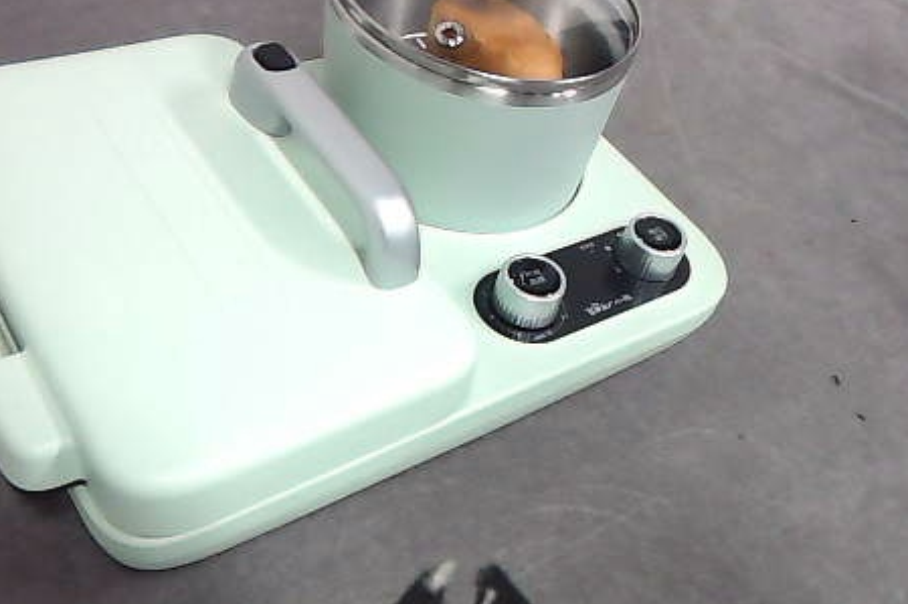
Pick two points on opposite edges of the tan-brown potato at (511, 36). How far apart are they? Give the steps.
Physical size ~ 6.8 cm
Edge pixels: (432, 17), (561, 49)
Size in pixels = sqrt((561 - 432)**2 + (49 - 17)**2) = 133 px
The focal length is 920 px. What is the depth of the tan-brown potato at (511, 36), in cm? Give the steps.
Depth = focal length * physical size / size in pixels = 920 * 6.8 / 133 = 47.0 cm
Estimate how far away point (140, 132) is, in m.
0.424
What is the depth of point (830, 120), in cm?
73.5
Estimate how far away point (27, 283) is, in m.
0.359
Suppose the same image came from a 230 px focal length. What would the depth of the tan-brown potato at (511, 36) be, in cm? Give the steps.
Depth = focal length * physical size / size in pixels = 230 * 6.8 / 133 = 11.8 cm
